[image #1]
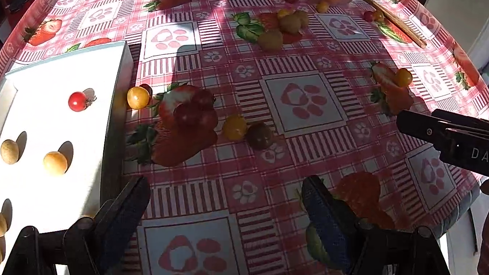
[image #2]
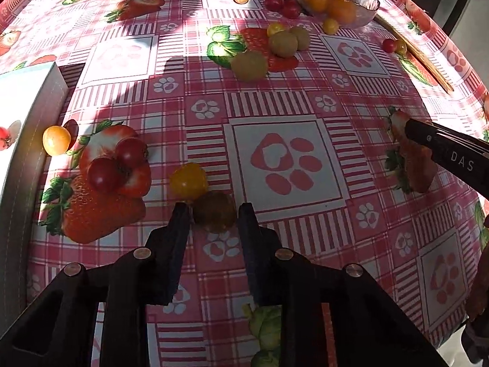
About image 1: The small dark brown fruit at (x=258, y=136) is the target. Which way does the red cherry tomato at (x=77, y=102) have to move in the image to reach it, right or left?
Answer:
Right
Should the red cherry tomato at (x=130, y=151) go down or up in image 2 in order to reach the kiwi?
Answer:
Up
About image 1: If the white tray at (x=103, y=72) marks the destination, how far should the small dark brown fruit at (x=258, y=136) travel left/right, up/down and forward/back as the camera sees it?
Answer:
165 millimeters to the left / 66 millimeters up / 57 millimeters forward
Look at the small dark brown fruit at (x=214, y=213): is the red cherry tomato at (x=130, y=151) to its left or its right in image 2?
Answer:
Left
